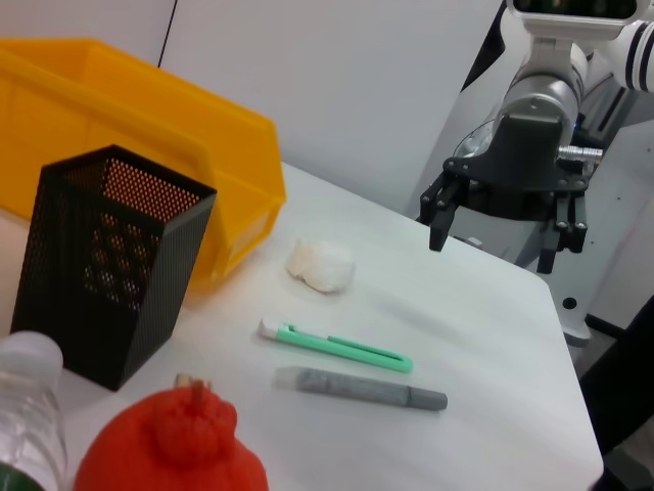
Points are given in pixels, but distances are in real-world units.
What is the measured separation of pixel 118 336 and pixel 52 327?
40 millimetres

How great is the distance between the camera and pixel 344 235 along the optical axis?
70.1cm

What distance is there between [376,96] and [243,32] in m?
0.197

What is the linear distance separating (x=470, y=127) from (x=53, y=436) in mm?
2416

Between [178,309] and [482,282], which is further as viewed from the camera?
[482,282]

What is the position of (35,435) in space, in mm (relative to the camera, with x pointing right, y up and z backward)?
(-111, -73, -245)

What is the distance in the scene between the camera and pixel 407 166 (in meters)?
0.871

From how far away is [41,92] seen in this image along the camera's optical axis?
1.409 feet

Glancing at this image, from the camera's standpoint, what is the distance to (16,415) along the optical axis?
0.247 metres

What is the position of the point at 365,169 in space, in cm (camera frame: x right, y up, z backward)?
(6.4, 11.2, -88.0)

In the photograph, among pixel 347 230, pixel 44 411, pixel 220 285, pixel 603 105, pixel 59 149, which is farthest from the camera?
pixel 603 105

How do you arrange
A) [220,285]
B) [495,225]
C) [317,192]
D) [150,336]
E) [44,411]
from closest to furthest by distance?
[44,411]
[150,336]
[220,285]
[317,192]
[495,225]

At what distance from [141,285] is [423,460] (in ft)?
0.691

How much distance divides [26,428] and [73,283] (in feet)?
0.349

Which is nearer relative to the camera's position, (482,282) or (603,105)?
(482,282)

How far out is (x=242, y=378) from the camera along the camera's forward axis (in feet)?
1.337

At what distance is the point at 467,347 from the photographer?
56.7cm

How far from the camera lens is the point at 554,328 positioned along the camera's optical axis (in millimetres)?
682

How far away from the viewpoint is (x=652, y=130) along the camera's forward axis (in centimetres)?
185.3

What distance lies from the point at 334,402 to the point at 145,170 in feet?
0.641

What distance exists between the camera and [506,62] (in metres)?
2.404

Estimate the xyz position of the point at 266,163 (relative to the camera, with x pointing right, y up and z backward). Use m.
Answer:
(-0.047, 0.074, -0.540)

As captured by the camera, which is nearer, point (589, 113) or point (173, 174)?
point (173, 174)
